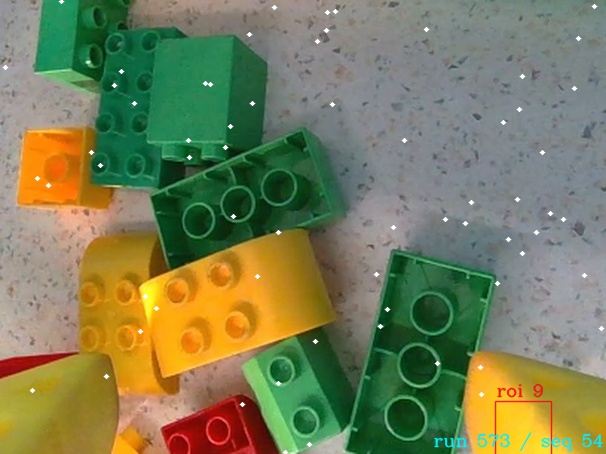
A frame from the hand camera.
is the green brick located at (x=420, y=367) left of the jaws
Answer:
no
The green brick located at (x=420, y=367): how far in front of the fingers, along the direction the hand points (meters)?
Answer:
0.065
